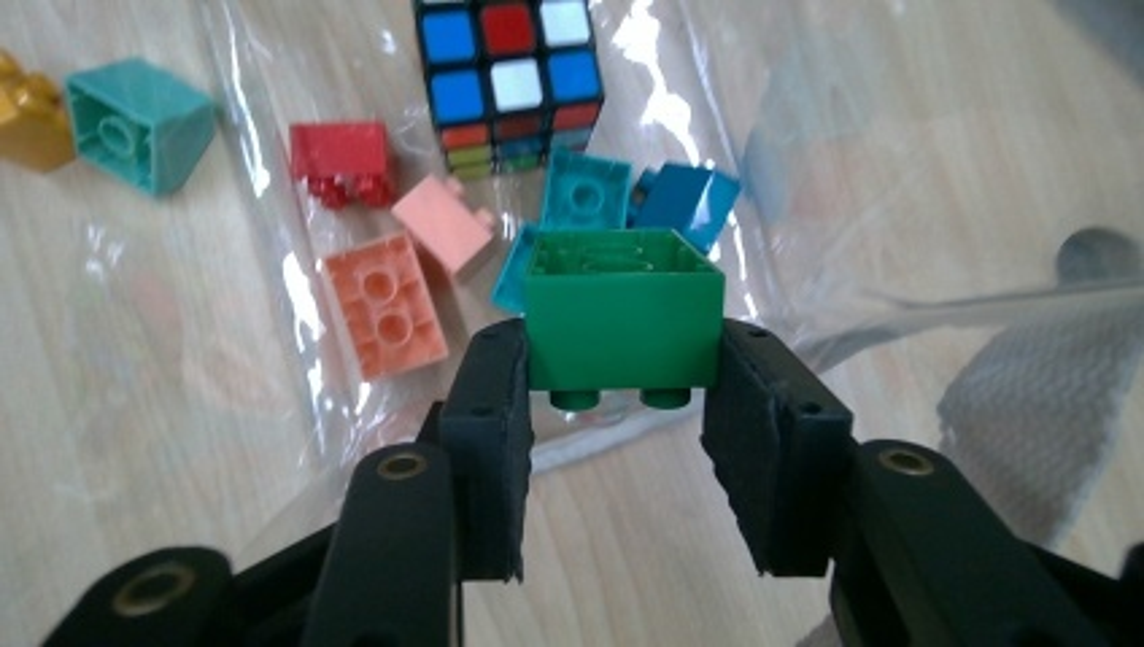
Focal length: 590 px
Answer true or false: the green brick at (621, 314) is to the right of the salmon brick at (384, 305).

True

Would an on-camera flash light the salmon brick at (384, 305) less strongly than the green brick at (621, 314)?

Yes

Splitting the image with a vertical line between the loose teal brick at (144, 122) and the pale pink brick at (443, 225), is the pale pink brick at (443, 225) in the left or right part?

Right

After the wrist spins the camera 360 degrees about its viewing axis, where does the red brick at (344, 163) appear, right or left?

Left

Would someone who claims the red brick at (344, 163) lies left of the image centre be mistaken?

No

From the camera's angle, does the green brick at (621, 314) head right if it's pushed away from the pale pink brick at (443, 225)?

Yes

